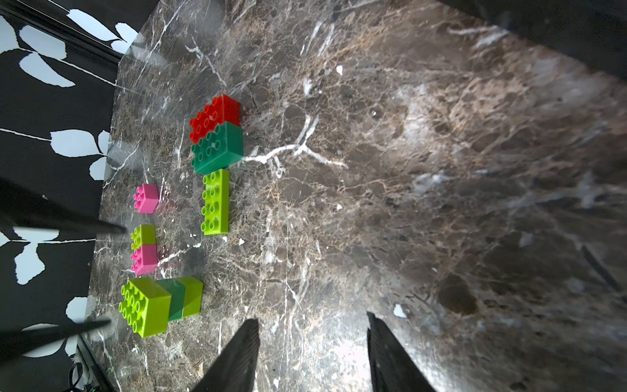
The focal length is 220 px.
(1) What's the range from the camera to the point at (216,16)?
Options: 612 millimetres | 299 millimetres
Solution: 299 millimetres
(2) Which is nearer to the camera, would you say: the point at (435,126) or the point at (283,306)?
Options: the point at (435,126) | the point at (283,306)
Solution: the point at (435,126)
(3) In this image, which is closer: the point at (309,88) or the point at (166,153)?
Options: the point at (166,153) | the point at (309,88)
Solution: the point at (309,88)
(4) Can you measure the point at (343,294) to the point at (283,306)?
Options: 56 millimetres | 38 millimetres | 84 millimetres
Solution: 56 millimetres
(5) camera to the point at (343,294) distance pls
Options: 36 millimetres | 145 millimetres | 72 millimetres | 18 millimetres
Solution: 145 millimetres
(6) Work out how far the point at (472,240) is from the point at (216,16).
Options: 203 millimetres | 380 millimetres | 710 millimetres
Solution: 380 millimetres
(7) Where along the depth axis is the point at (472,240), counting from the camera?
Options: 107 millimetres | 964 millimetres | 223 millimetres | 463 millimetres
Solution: 107 millimetres
